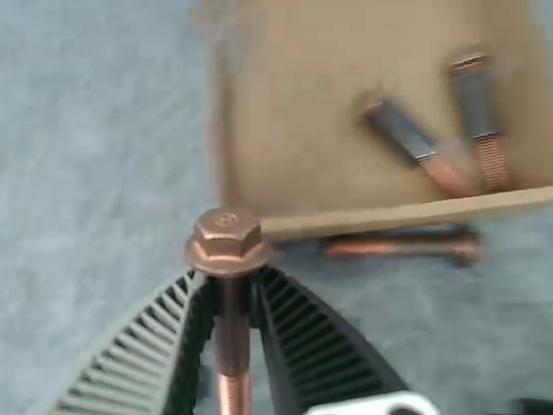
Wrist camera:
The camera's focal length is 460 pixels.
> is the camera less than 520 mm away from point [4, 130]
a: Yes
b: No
a
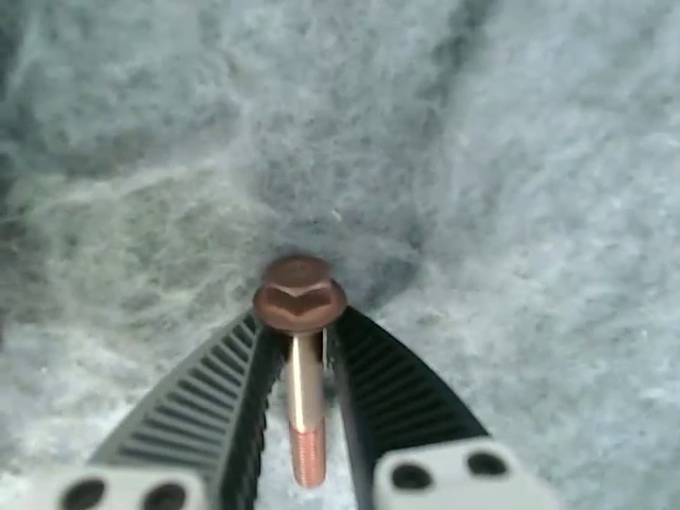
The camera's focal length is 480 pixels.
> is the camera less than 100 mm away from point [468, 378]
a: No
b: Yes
a
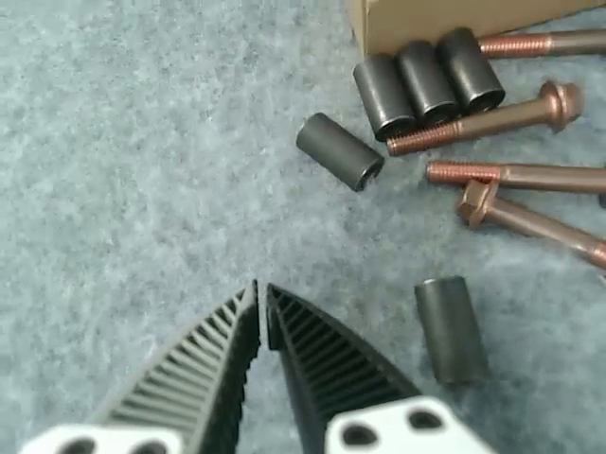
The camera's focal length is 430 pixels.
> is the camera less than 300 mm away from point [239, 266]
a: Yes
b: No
a
